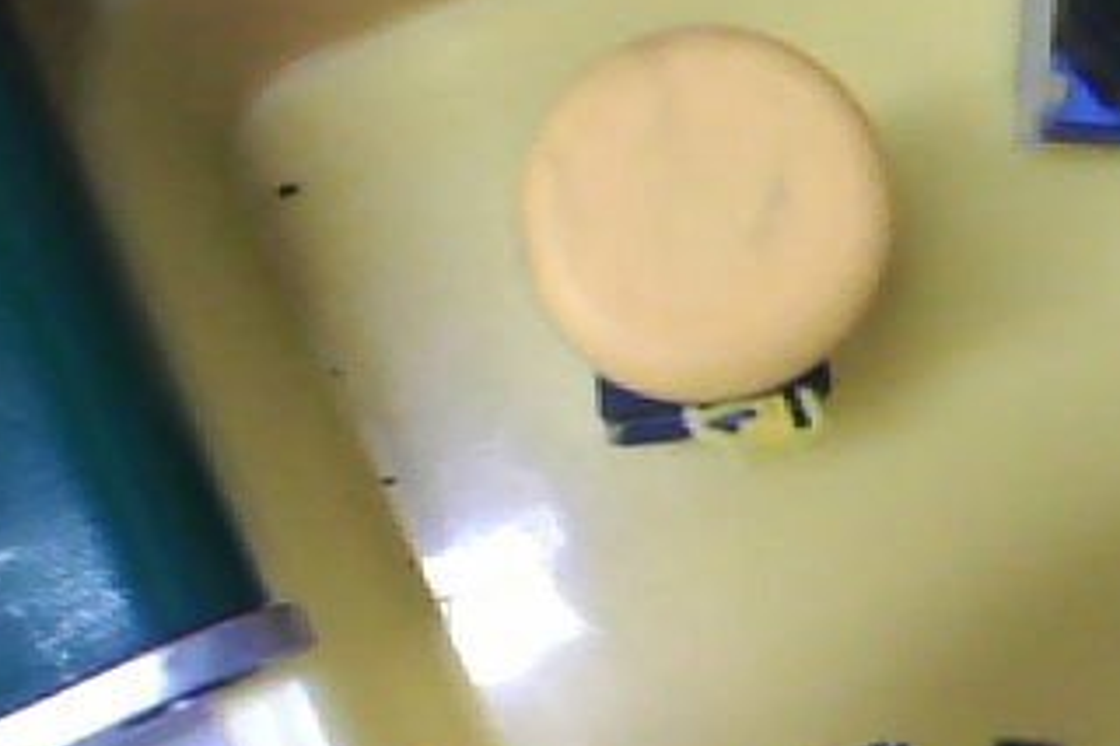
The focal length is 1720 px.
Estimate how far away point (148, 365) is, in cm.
18.7
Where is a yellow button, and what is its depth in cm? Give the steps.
Position in the image: (701, 190)
Edges: (705, 26), (705, 401)
Span in pixels = 401 - 26 = 375 px
Physical span ≈ 3.8 cm
Depth = focal length × physical span / span in pixels = 1720 × 3.8 / 375 = 17.4 cm
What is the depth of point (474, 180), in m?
0.250
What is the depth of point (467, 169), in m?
0.250
